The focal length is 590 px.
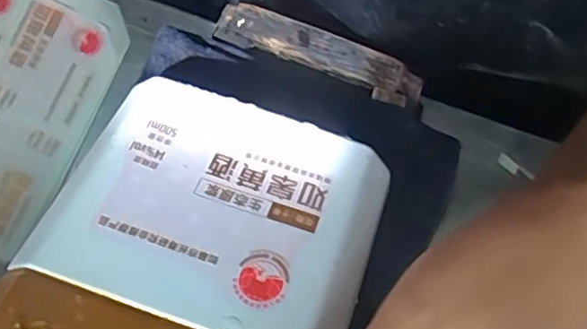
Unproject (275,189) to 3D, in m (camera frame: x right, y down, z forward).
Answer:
(-0.007, 0.009, 0.216)

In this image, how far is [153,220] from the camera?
0.665 ft

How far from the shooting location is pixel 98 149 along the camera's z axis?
21.8 centimetres

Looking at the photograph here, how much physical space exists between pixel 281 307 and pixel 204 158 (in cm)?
6.4

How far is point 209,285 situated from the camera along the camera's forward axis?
19.2 cm

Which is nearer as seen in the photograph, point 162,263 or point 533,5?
point 162,263

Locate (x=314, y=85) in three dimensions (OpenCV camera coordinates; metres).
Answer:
(0.011, -0.041, 0.305)

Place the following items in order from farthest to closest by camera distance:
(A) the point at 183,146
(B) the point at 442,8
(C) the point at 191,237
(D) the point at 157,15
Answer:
(D) the point at 157,15 → (B) the point at 442,8 → (A) the point at 183,146 → (C) the point at 191,237

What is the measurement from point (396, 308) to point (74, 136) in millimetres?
293

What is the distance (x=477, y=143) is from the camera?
0.371 m

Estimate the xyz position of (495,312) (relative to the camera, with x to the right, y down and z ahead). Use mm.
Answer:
(50, 37, 144)

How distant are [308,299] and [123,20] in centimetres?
27.1

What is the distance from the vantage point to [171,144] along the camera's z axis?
22.2 centimetres

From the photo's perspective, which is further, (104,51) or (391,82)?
(104,51)

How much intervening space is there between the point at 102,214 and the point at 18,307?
0.124 feet

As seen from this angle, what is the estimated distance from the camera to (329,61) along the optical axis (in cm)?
29.5

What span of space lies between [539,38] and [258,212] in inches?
5.63

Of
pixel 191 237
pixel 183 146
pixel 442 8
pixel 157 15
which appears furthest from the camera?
pixel 157 15

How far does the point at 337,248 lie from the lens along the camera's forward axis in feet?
0.674

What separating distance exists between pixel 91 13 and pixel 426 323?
328 millimetres

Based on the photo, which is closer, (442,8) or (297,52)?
(442,8)

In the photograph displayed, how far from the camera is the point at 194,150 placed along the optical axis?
22.2 cm

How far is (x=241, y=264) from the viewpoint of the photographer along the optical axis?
197 mm
